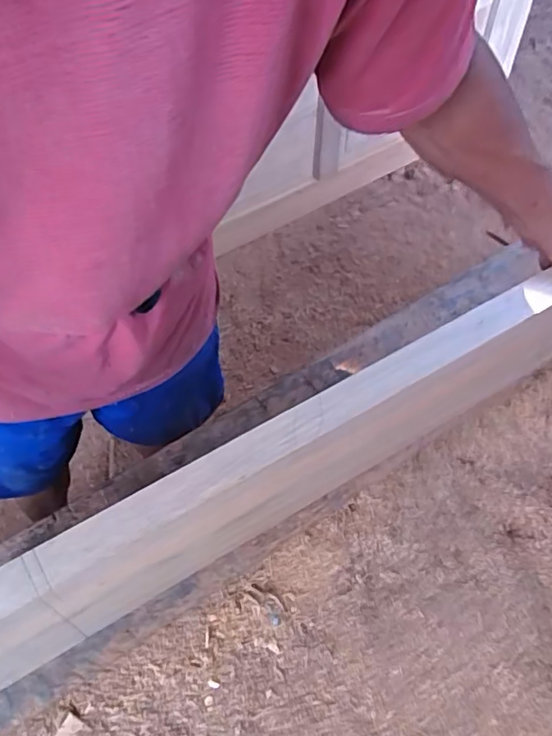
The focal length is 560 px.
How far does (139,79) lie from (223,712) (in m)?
0.688

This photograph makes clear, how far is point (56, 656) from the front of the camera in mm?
535

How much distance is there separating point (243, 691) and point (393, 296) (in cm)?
127.7

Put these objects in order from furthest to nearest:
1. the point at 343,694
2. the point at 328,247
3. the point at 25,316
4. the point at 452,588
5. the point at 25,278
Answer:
the point at 328,247 → the point at 452,588 → the point at 343,694 → the point at 25,316 → the point at 25,278

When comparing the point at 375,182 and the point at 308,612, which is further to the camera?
the point at 375,182

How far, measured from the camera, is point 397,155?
2019 millimetres

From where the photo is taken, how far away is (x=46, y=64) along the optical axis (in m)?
0.236

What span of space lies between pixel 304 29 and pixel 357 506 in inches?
25.35

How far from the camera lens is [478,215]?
2023 millimetres

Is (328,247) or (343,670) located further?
(328,247)

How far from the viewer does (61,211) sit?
30.2cm

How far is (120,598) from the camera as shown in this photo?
0.513 meters

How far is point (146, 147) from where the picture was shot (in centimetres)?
29.0

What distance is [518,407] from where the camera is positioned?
3.236ft

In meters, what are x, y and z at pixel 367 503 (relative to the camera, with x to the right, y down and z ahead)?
(0.132, 0.203, 0.827)

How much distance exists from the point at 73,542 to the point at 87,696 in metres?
0.355

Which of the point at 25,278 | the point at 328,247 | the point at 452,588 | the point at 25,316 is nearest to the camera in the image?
the point at 25,278

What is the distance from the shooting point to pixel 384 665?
2.315ft

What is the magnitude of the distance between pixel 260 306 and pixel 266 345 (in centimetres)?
13.0

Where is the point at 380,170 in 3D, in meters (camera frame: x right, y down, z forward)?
(0.336, -0.644, 1.998)

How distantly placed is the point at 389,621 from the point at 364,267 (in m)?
1.224

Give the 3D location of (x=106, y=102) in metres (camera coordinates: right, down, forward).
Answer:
(-0.078, -0.118, 0.261)

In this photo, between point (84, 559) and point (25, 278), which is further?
point (84, 559)
